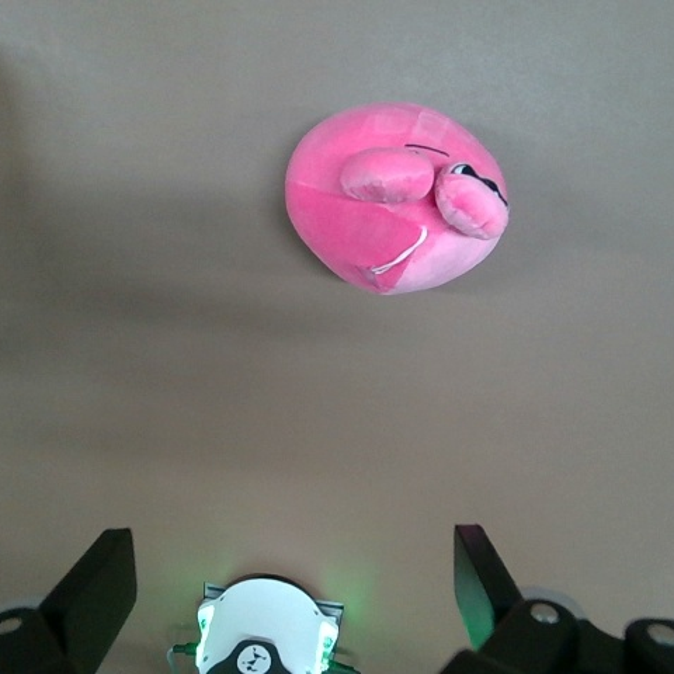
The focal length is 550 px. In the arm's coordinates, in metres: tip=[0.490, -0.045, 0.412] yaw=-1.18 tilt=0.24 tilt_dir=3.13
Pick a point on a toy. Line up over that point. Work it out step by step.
Toy: at (398, 197)
Spot straight below the gripper: (354, 263)
Offset right in the picture ≈ 0.035 m
Offset up in the picture ≈ 0.081 m
Picture right, in the arm's axes = (cos(yaw), sin(yaw)) = (cos(-1.18), sin(-1.18)) = (0.381, -0.925)
Picture up, in the arm's axes = (-sin(yaw), cos(yaw)) = (0.925, 0.381)
Move = offset right × picture right + offset up × picture up = 0.035 × (0.381, -0.925) + 0.081 × (0.925, 0.381) = (0.088, -0.002) m
Goal = tip + move = (0.490, -0.045) + (0.088, -0.002) = (0.578, -0.047) m
Length of the move = √(0.088² + (-0.002)²) = 0.088 m
Already lined up (within 0.02 m)? 0.088 ≥ 0.02, so no
